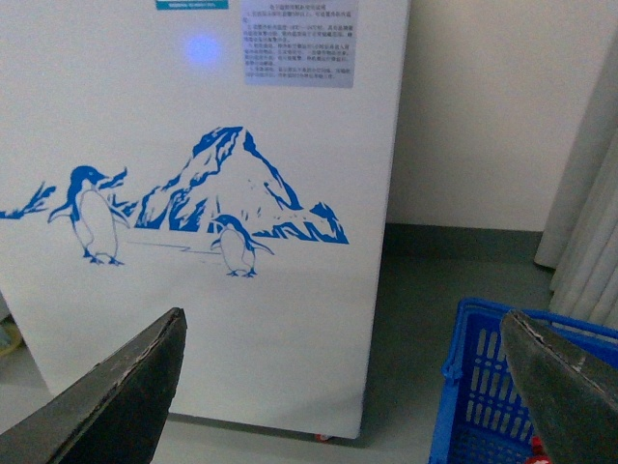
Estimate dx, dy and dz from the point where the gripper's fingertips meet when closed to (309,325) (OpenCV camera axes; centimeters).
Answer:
(-0.8, 9.3, 40.1)

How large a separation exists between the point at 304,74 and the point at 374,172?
11.7 centimetres

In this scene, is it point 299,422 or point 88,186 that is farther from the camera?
point 299,422

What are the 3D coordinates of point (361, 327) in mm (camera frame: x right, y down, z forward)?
(67, 117, 496)

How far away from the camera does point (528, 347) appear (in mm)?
89

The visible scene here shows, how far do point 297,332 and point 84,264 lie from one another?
29.1 centimetres

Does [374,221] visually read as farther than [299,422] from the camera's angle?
No

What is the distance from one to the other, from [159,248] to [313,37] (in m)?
0.297

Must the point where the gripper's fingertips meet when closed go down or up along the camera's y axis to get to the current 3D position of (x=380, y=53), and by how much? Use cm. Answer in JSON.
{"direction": "up", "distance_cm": 18.4}

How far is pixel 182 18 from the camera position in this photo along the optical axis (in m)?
0.343

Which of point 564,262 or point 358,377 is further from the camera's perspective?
point 564,262

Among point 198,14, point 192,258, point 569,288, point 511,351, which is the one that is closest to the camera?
point 511,351

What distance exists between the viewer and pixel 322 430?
610 millimetres

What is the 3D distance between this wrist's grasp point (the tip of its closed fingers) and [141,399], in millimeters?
49

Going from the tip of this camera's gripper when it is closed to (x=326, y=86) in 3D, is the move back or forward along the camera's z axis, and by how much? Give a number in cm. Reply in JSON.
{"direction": "forward", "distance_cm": 25.6}

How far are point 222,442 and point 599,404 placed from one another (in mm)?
693

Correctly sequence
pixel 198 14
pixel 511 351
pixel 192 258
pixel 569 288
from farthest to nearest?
pixel 569 288 > pixel 192 258 > pixel 198 14 > pixel 511 351

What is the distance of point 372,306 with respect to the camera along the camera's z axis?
47.8 cm

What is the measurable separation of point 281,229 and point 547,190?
0.841 metres

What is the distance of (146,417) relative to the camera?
0.081 m

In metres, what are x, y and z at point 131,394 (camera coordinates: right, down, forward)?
(-0.035, 0.031, 0.075)

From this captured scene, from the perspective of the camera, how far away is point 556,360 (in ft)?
0.264

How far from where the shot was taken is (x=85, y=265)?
1.623ft

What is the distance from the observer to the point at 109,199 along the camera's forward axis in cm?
44.5

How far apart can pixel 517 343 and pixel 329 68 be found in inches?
12.30

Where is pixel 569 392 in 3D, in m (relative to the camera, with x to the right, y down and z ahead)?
(0.053, 0.032, 0.078)

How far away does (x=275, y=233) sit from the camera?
0.440 metres
